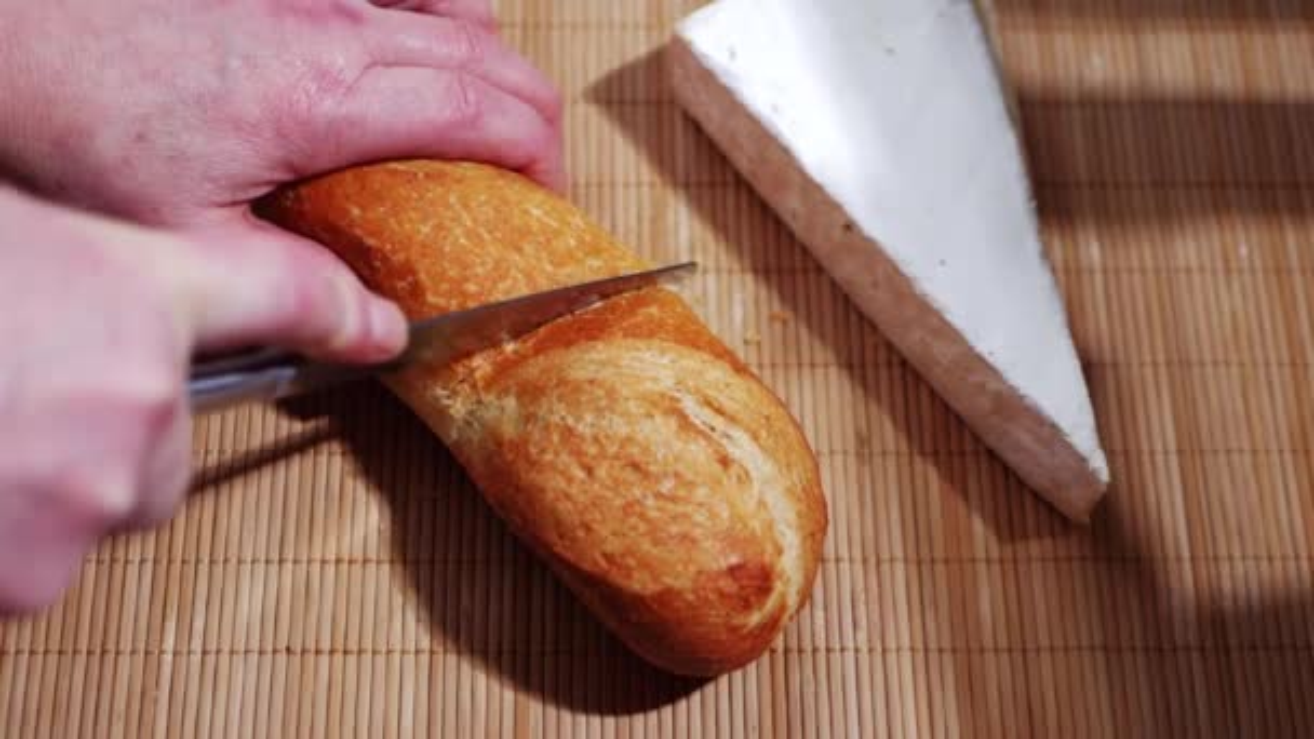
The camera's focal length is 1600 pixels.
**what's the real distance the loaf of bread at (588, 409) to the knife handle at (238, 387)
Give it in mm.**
99 mm.

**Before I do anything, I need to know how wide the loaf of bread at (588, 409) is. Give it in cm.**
7.9 cm.

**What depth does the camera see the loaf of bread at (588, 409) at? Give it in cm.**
45.0 cm.

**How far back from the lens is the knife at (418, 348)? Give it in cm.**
45.1 cm.

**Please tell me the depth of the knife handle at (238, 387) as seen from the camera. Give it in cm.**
40.0 cm.

